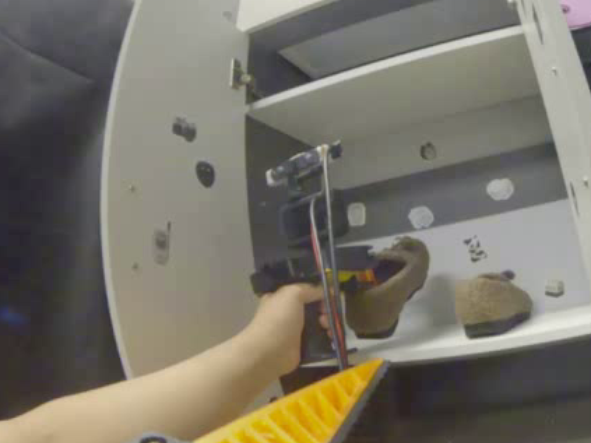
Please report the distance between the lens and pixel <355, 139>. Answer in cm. 92.7
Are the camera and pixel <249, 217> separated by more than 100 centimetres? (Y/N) N
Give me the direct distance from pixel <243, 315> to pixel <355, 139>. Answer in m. 0.495
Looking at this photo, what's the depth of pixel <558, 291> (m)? 0.688
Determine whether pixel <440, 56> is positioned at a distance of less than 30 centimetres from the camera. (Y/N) N
